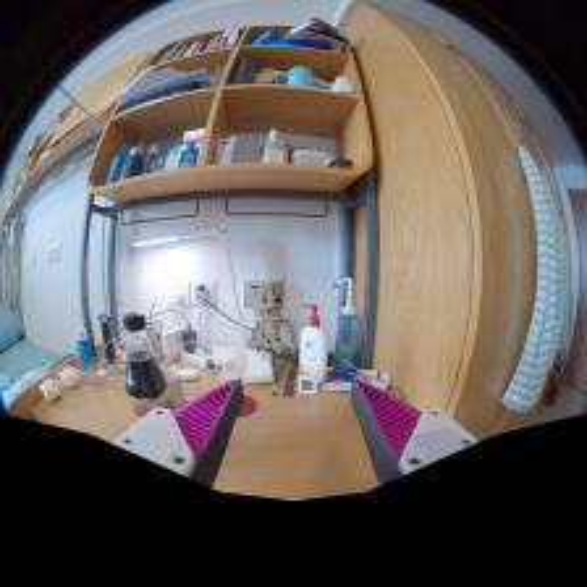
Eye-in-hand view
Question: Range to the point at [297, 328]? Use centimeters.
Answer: The point at [297, 328] sits about 79.4 centimeters away.

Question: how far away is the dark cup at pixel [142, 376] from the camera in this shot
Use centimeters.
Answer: Around 20.9 centimeters.

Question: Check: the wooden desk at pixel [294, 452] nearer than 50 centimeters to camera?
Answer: Yes

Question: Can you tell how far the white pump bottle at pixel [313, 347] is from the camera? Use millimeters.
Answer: It's 546 millimeters away.

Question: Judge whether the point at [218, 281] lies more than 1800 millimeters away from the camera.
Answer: No

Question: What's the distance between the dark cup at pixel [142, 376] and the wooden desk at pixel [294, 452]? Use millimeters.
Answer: That's roughly 264 millimeters.

